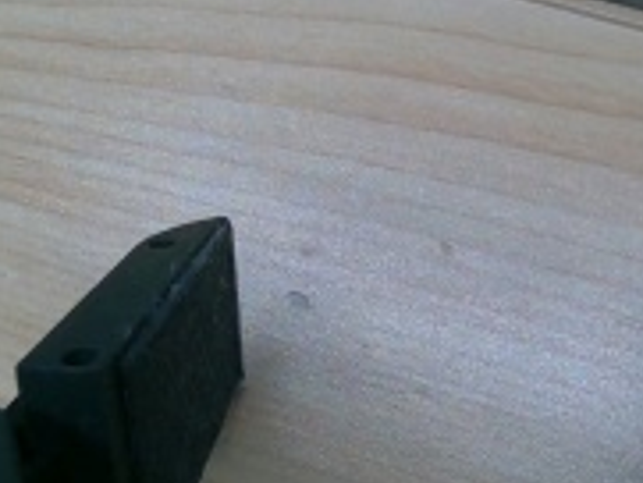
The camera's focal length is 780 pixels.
<question>How far is the spot at pixel 637,118 from where the picture was taken? (in centimetres) Digits only.</question>
<answer>11.9</answer>
<question>Along the viewing direction, how far away is the spot at pixel 349,76? (in centimetres) Digits only.</question>
<answer>13.0</answer>
<question>The spot at pixel 420,37 vs the spot at pixel 435,289, which is nearer the lens?</question>
<answer>spot at pixel 435,289</answer>
<question>Report the depth value at the spot at pixel 268,207. (in centimetres) Digits only.</question>
<answer>11.9</answer>
